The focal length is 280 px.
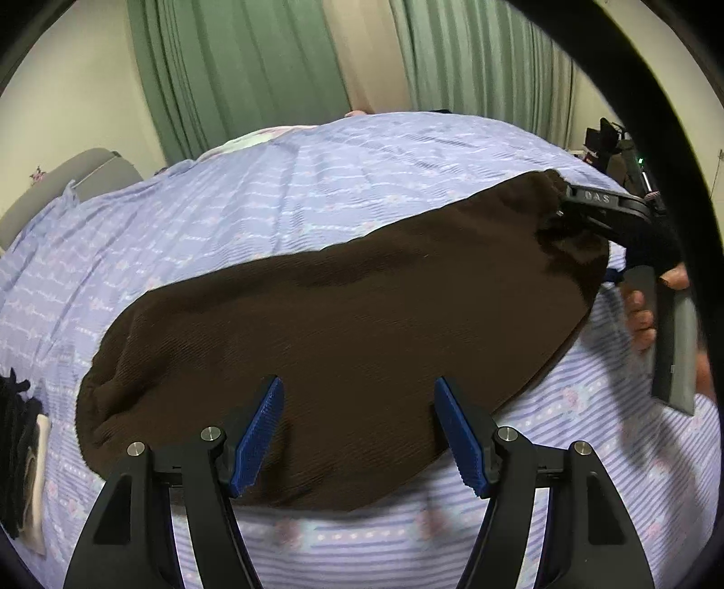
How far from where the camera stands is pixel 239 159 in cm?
76.7

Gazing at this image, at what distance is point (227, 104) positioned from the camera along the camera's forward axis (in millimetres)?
1395

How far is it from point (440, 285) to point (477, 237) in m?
0.072

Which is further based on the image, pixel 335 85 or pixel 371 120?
pixel 335 85

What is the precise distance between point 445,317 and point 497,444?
4.42 inches

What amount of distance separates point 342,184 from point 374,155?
0.538 ft

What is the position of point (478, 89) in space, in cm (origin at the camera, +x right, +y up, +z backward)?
(86.4, 156.4, -139.6)

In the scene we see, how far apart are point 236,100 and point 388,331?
2.073 m

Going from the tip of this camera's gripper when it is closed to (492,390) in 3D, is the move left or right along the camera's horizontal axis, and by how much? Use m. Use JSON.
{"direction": "right", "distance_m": 0.076}

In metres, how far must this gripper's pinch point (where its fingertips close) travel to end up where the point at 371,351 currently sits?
0.033

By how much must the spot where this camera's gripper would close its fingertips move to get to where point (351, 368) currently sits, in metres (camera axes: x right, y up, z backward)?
(-0.003, 0.001, -0.024)

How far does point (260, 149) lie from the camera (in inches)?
32.47

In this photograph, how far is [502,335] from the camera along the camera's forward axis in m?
0.164

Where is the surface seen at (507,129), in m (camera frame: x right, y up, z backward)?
(0.544, 0.649, -0.755)

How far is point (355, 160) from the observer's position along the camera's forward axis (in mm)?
500

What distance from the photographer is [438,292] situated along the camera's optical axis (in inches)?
7.52

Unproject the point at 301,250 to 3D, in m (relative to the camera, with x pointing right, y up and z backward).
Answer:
(-0.062, 0.063, -0.295)

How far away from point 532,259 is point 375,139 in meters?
0.570

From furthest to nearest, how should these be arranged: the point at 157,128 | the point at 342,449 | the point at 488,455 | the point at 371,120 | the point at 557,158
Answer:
the point at 157,128, the point at 371,120, the point at 557,158, the point at 342,449, the point at 488,455

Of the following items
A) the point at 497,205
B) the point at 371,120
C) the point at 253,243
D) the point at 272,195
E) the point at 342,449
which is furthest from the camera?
the point at 371,120

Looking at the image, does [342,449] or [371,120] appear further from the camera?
[371,120]

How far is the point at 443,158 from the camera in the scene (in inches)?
18.63

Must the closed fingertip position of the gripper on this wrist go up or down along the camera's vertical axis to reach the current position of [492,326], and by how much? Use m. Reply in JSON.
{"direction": "up", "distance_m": 0.023}

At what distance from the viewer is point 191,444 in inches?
2.64

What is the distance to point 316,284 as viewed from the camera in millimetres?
200

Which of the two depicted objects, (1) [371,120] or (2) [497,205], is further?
(1) [371,120]
